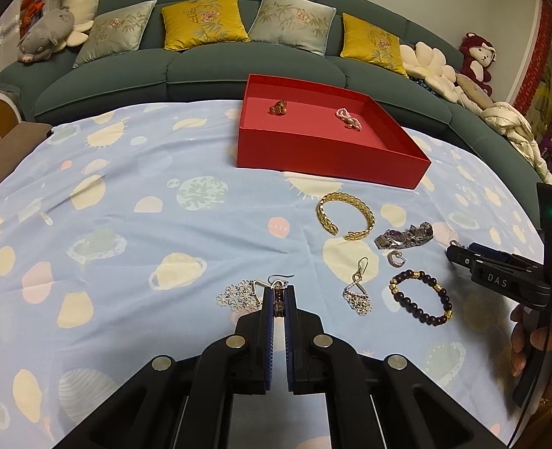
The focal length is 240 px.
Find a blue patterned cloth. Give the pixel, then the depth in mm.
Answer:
[144, 227], 186 mm

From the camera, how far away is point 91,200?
19.8cm

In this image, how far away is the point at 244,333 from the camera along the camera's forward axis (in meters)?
0.079

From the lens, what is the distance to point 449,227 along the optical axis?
254 millimetres

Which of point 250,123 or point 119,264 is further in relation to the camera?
point 250,123

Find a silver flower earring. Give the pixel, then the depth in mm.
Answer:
(242, 295), 164 mm

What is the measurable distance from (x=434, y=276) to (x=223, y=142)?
288mm

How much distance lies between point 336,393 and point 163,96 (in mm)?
990

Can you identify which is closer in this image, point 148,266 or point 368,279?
point 148,266

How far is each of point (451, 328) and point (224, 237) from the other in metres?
0.226

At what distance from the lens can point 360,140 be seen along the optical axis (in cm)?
35.6

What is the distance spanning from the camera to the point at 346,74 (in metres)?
0.849

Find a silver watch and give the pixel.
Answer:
(404, 237)

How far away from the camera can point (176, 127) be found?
307mm

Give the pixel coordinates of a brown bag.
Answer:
(5, 150)

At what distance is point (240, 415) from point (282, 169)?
234 mm

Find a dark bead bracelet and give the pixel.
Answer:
(421, 298)

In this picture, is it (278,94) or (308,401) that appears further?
(278,94)

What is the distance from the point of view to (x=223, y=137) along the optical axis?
0.970 ft

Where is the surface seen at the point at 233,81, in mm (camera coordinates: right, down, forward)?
(-157, -524, 750)

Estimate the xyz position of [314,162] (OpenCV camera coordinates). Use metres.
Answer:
(0.042, -0.068, 0.254)

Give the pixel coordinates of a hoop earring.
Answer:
[396,258]

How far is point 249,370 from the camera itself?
2.45 inches
